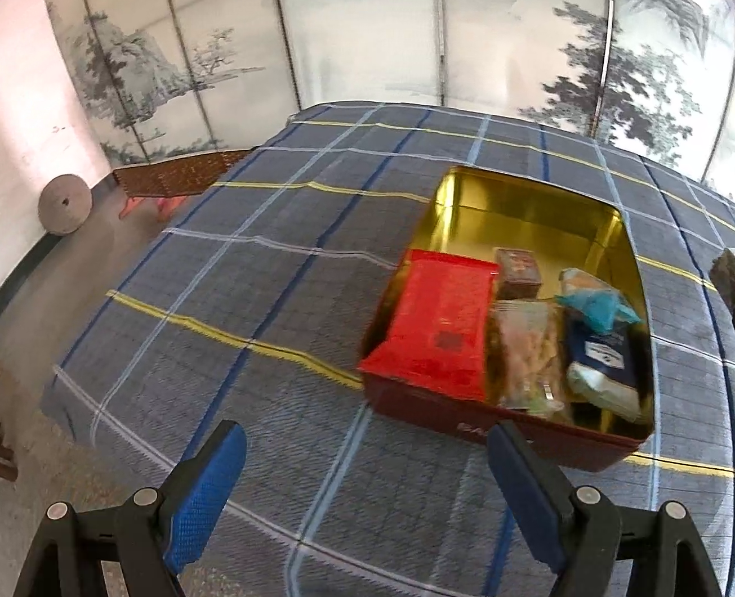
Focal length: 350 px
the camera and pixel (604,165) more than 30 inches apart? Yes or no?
no
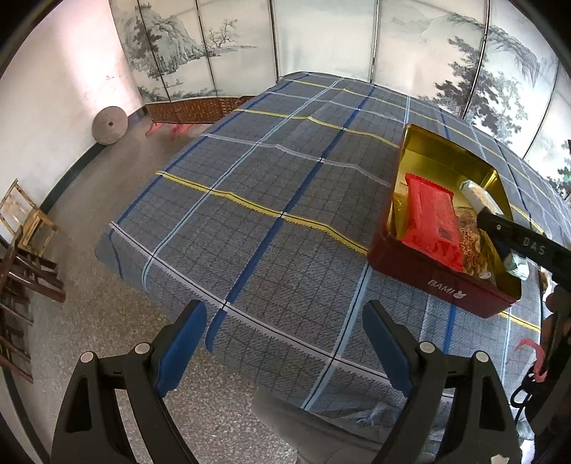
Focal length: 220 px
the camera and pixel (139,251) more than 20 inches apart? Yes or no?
no
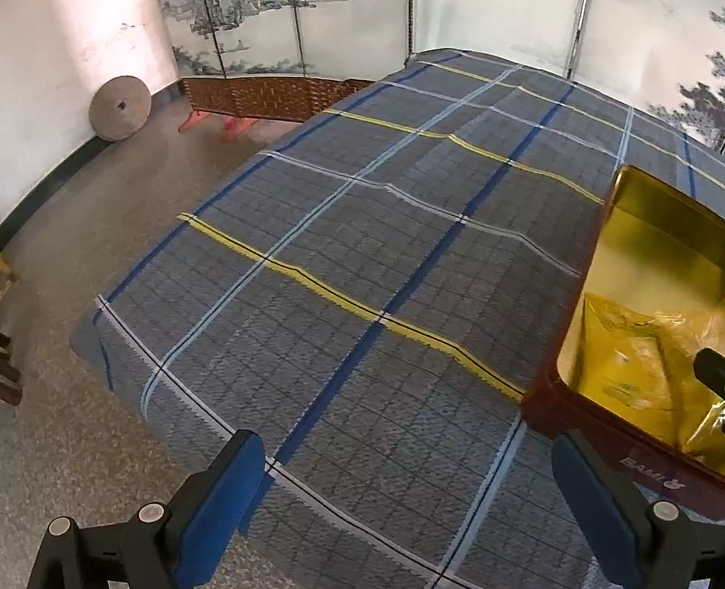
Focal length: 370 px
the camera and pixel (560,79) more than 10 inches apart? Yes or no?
yes
